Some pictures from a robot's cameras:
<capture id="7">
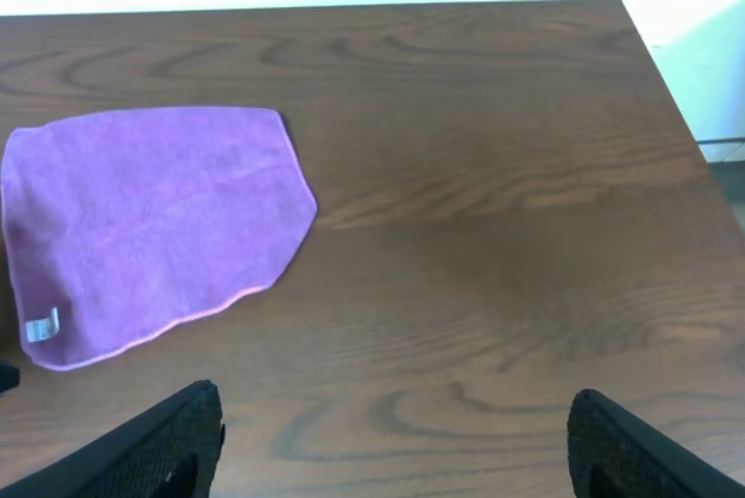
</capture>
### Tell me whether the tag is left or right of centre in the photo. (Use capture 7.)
left

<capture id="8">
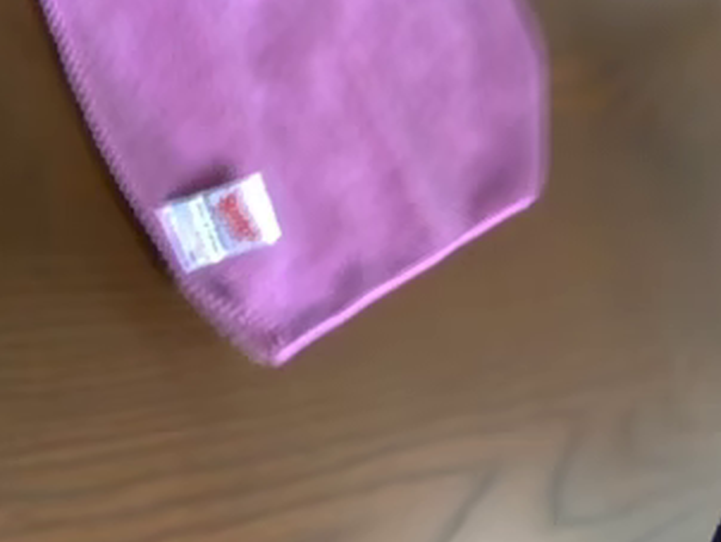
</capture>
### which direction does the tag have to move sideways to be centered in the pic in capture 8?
right

